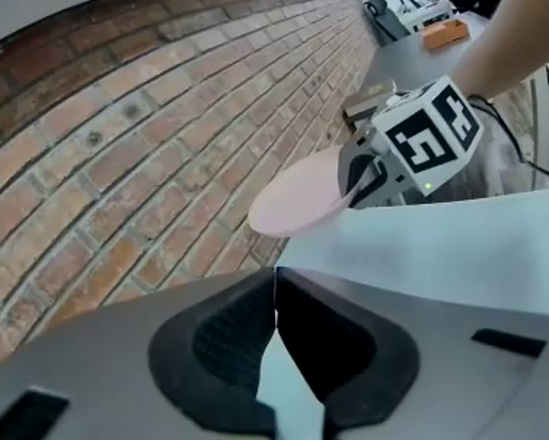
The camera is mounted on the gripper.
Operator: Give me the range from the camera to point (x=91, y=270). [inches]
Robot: Roughly 13.0 inches.
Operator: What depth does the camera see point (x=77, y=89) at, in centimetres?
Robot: The depth is 27.6 centimetres.
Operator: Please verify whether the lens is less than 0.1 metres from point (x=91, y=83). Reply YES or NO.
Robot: NO.
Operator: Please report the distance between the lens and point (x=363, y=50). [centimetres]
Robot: Roughly 125.6 centimetres.
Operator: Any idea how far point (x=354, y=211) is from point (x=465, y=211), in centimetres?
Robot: About 24.8 centimetres apart.
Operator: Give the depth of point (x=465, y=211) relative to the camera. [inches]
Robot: Maybe 13.5 inches.
